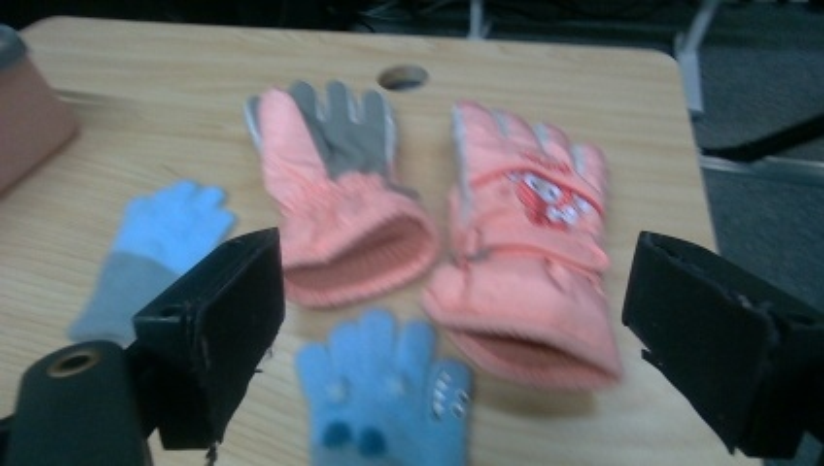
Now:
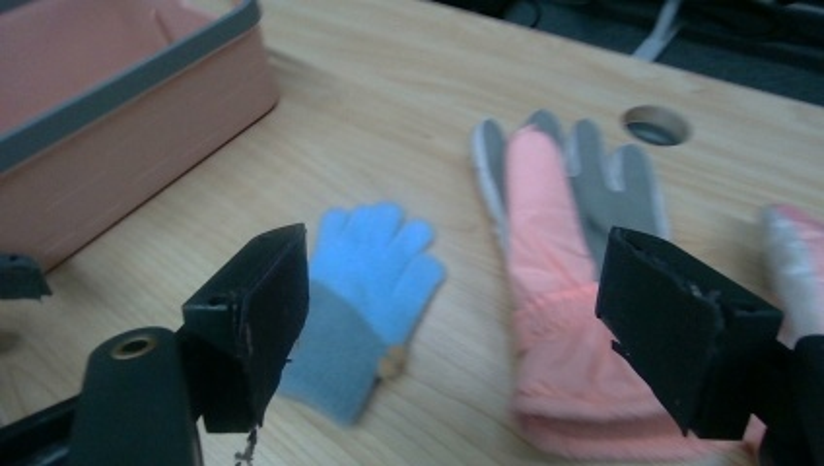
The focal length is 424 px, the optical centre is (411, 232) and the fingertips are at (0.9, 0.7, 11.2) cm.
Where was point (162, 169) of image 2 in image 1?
out of view
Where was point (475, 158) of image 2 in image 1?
[248, 127]
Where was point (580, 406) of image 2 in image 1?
[304, 255]
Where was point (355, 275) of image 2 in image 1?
[155, 238]
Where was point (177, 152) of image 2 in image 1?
out of view
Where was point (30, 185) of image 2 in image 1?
out of view
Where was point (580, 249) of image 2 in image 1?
[315, 161]
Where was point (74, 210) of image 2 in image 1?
out of view
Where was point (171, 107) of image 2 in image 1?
out of view
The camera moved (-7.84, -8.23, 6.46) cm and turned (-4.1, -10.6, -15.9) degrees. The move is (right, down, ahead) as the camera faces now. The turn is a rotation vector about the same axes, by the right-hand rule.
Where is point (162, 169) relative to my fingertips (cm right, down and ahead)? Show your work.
Same point in image 1: out of view, so can't triangulate
Estimated depth ≈ 30.0 cm
Right of the camera ≈ -17.8 cm
Down from the camera ≈ -4.5 cm
Offset = (right, down, depth) - fingertips = (-17.8, -4.5, 30.0) - (0.9, 0.7, 11.2) = (-18.7, -5.2, 18.8) cm
If I closed now, would that point be between the fingertips? no
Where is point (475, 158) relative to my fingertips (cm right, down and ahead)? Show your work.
Same point in image 1: (248, 127)
Lens distortion: small
With the camera's turn undone = (248, 127) rotated by (4.1, 10.6, 15.9) degrees = (367, 71)
Shift in x = 367 - 475 = -108 px
Pixels from centre = 367 - 411 = -44 px
Depth = (focal length × move right - pixels from centre × move ahead) / shift = (424 × (-7.84) - (-44) × 6.46) / (-108) = (-3324.16 - (-284.24)) / (-108) = -3039.92 / (-108) = 28.1 cm
Right of the camera = (x - centre x) × depth / focal length = (475 - 411) × 28.1 / 424 = 4.2 cm
Down from the camera = (y - centre y) × depth / focal length = (158 - 232) × 28.1 / 424 = -4.9 cm
Offset = (right, down, depth) - fingertips = (4.2, -4.9, 28.1) - (0.9, 0.7, 11.2) = (3.3, -5.6, 16.9) cm
If I closed now, would that point be between the fingertips? no
